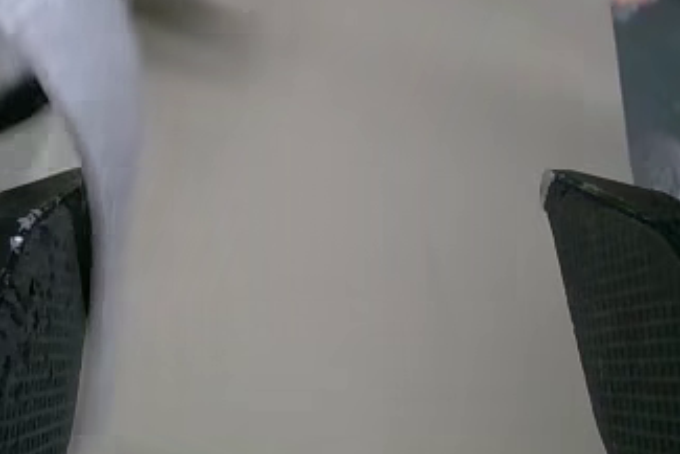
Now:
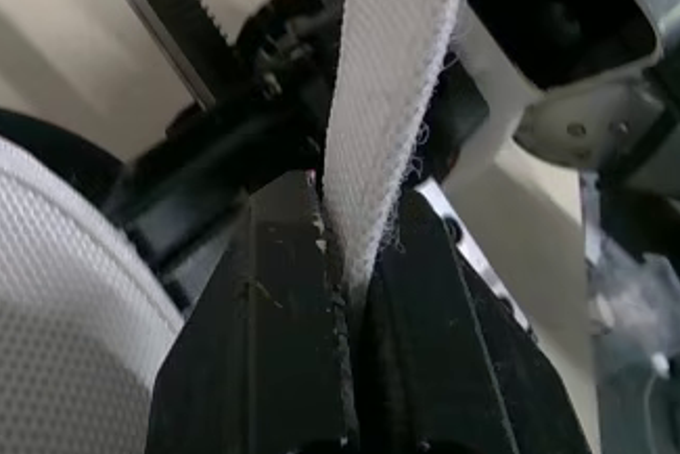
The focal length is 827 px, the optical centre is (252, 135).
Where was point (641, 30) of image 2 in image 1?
out of view
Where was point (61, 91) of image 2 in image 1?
out of view
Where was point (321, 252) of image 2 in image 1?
on the gripper
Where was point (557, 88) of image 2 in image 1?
out of view
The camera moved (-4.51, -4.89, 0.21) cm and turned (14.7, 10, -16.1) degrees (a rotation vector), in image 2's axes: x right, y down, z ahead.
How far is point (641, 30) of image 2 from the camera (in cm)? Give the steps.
In image 1: out of view, so can't triangulate
Depth by eye ≈ 12.9 cm
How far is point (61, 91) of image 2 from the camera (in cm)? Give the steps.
In image 1: out of view, so can't triangulate
Depth by eye ≈ 20.0 cm
